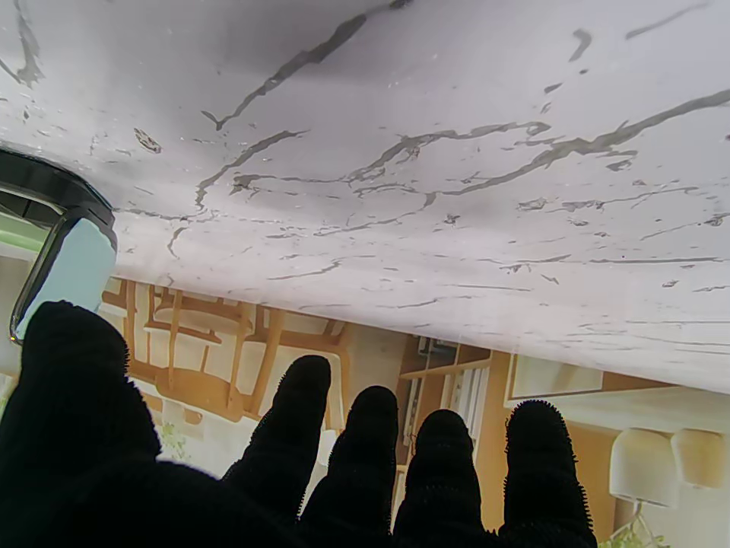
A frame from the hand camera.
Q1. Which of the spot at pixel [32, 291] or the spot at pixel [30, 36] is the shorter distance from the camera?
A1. The spot at pixel [30, 36].

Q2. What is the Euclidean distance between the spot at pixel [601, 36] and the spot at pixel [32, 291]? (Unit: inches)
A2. 8.5 inches.

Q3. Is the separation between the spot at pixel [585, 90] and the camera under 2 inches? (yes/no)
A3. No.

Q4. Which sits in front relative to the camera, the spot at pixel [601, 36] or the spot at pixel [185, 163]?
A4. The spot at pixel [601, 36].

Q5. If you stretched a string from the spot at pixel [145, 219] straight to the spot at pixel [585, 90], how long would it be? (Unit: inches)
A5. 9.5 inches.

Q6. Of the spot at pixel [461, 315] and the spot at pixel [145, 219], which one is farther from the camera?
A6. The spot at pixel [461, 315].

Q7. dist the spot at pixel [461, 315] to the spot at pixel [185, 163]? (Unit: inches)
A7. 9.0 inches.

